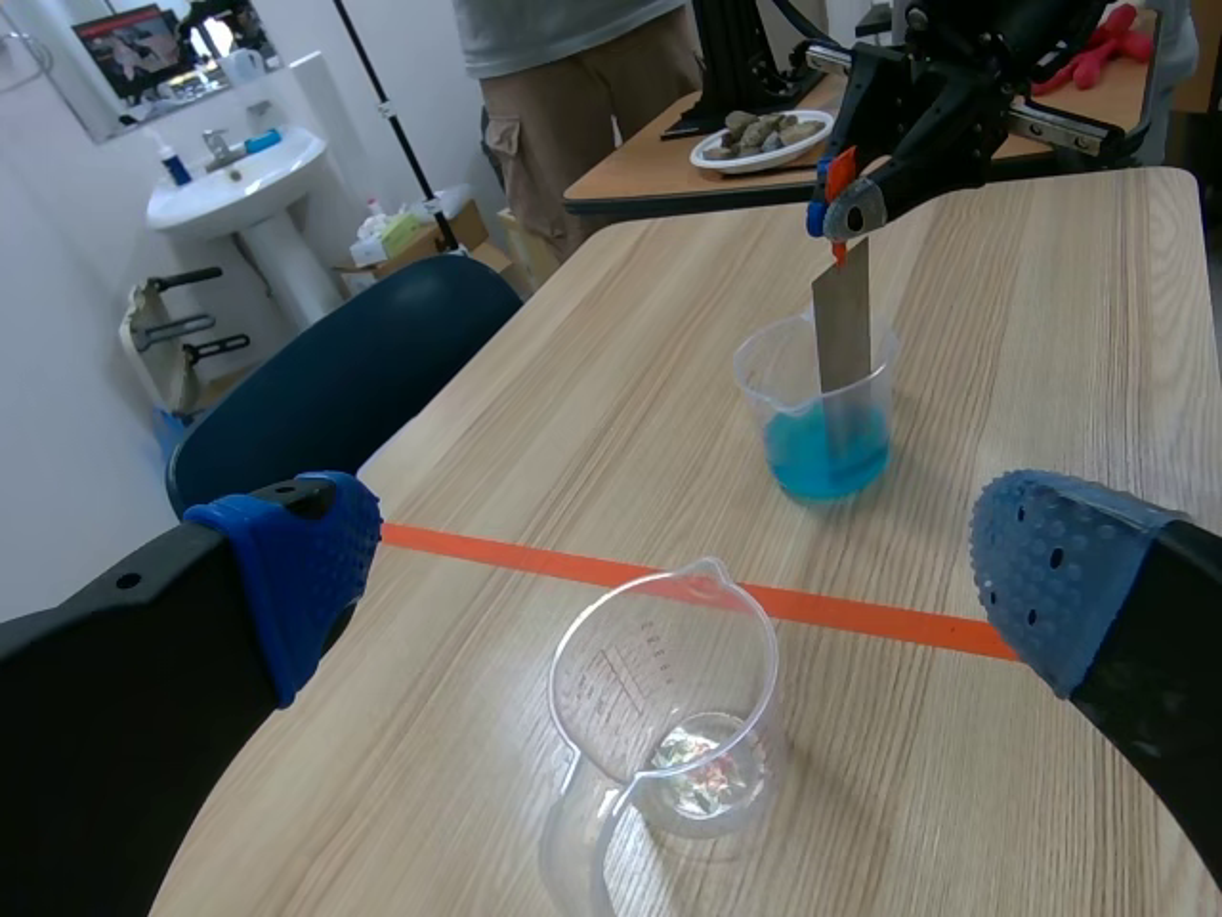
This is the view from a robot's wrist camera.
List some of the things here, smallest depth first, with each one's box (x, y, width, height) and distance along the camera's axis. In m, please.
orange tape strip: [382, 523, 634, 138], 0.360 m
clear plastic measuring cup: [540, 558, 245, 359], 0.364 m
clear cup with blue liquid: [733, 313, 166, 188], 0.428 m
dark blue chair: [166, 256, 355, 262], 0.749 m
white plate: [689, 109, 145, 65], 0.867 m
grey stone: [726, 111, 30, 30], 0.923 m
wall mirror: [0, 0, 281, 141], 2.136 m
white sink: [147, 126, 180, 113], 2.161 m

